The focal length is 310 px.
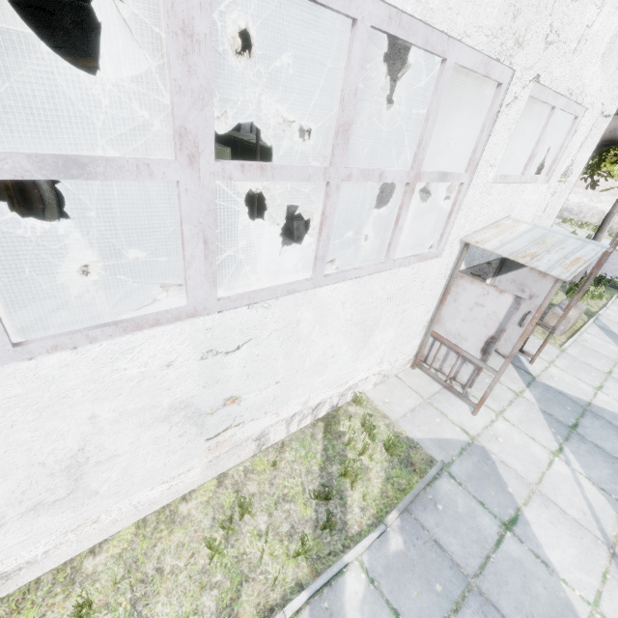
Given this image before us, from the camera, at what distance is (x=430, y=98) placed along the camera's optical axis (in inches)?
130

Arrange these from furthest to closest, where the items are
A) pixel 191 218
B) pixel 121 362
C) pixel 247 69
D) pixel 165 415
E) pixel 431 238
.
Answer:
pixel 247 69, pixel 431 238, pixel 165 415, pixel 121 362, pixel 191 218

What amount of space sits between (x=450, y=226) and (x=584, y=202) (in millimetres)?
28063

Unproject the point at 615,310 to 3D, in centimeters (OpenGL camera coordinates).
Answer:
(1106, -5, -1115)

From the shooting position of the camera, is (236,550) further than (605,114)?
No

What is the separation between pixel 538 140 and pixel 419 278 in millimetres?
3222

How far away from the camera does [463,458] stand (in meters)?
5.09

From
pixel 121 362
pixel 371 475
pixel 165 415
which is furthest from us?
pixel 371 475

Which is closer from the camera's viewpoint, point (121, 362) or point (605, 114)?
point (121, 362)

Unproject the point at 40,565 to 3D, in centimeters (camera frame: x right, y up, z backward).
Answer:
(-272, -260, -313)

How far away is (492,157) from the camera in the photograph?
4539 millimetres

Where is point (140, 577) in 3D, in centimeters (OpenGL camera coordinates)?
(-178, -283, -326)

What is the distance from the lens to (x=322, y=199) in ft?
10.3

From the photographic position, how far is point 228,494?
13.5 ft

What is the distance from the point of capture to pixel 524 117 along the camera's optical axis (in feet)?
25.7

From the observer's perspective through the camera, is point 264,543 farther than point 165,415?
Yes

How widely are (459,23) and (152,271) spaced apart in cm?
826

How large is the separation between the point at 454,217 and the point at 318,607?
17.4 feet

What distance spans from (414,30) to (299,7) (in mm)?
9331

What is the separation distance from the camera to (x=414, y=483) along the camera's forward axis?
461cm

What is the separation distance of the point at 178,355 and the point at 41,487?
1.58 metres

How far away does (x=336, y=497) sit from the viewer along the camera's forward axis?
4.28 m

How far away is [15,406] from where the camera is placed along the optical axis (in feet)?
7.28
